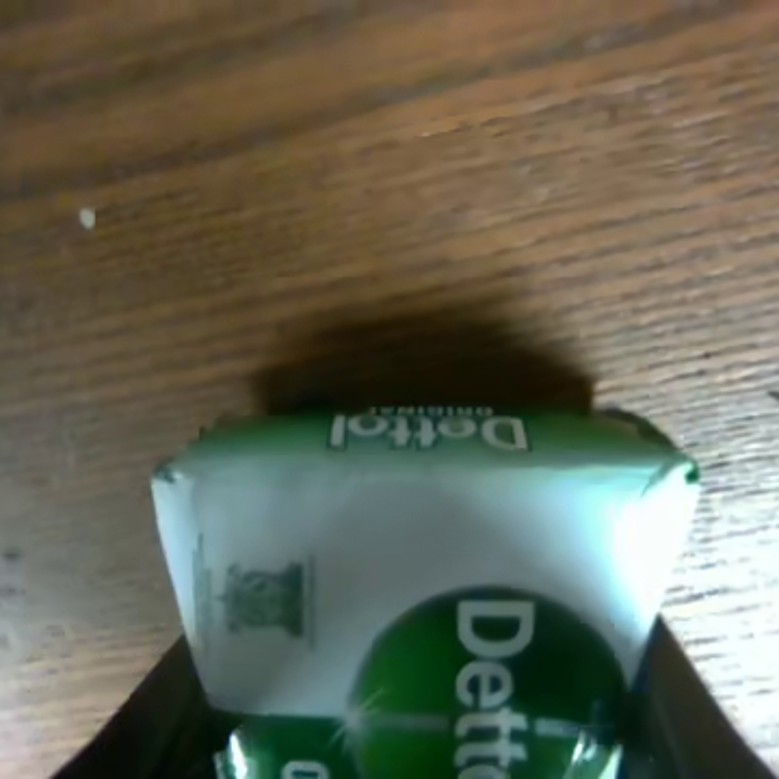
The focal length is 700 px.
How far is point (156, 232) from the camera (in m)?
0.090
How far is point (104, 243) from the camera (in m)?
0.091
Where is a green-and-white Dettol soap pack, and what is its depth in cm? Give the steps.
Location: (416, 565)
Edge pixels: (176, 591), (663, 591)
Apparent span = 663 - 176 = 487 px
Real span: about 4.9 cm
Depth = focal length * real span / apparent span = 700 * 4.9 / 487 = 7.0 cm
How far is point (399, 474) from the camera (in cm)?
6.6
